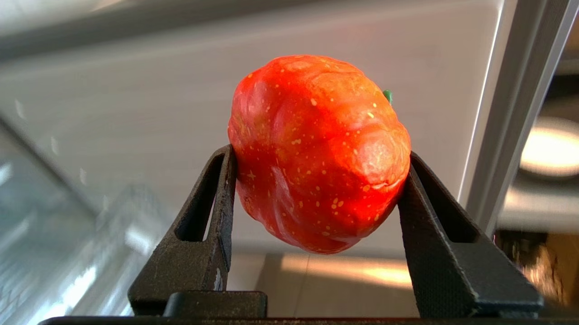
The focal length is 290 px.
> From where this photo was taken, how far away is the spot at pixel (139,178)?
0.367 m
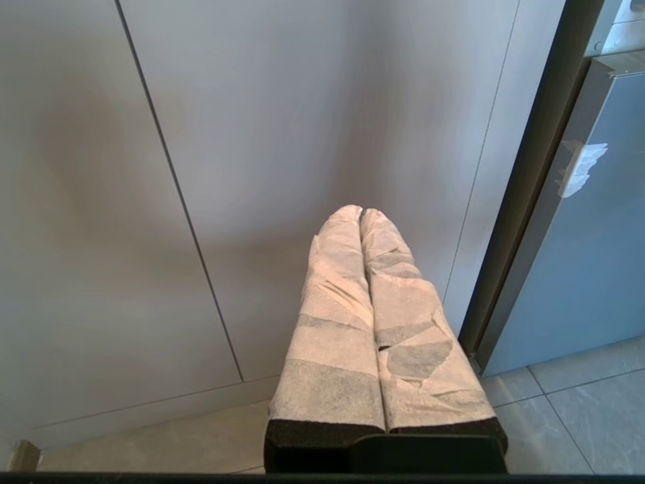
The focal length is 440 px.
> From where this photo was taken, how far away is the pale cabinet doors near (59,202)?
0.532 m
